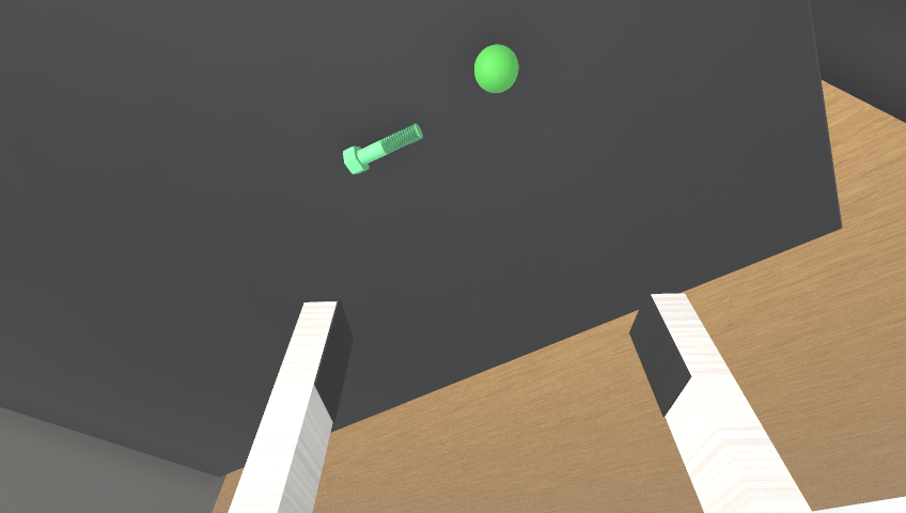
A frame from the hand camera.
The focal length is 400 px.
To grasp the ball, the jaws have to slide right.
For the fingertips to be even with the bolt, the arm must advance 7.3 inches.
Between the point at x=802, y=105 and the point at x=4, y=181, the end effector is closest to the point at x=802, y=105.
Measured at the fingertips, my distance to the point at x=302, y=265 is 12.1 inches.
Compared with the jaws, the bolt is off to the left.
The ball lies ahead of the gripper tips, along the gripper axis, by 6.8 inches.
